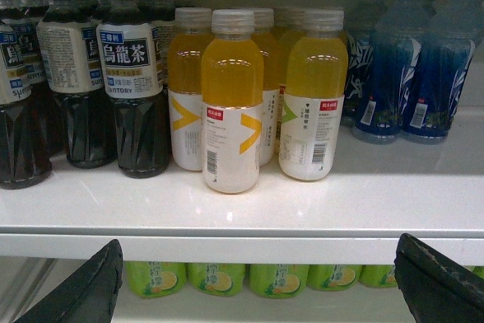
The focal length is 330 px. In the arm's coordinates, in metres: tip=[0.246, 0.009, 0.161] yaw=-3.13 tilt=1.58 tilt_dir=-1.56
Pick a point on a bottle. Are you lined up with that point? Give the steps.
Bottle: at (232, 67)
Where the gripper would land if lowered straight down: below the picture
Offset right in the picture ~ -0.007 m
Offset up in the picture ~ 0.244 m
Picture right, in the arm's axes = (cos(yaw), sin(yaw)) = (cos(-3.13), sin(-3.13)) = (-1.000, -0.012)
Picture up, in the arm's axes = (-sin(yaw), cos(yaw)) = (0.012, -1.000)
Move = offset right * picture right + offset up * picture up = -0.007 * (-1.000, -0.012) + 0.244 * (0.012, -1.000) = (0.010, -0.244) m
New position = tip + move = (0.246, 0.009) + (0.010, -0.244) = (0.256, -0.235) m
Length of the move = sqrt(0.010**2 + (-0.244)**2) = 0.244 m
Lined up (within 0.02 m)? 0.244 >= 0.02, so no
